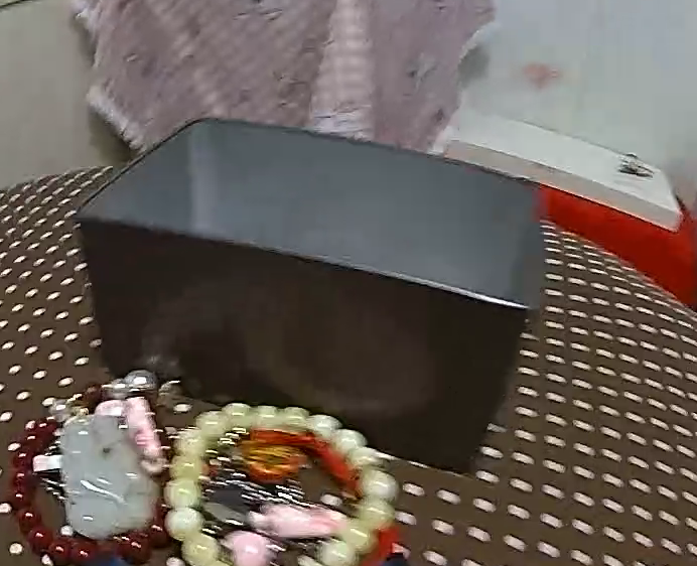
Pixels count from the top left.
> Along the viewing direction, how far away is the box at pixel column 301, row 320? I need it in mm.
182 millimetres
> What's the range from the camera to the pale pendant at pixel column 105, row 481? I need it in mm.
165 millimetres
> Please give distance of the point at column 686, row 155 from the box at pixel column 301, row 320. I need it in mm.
1610 millimetres
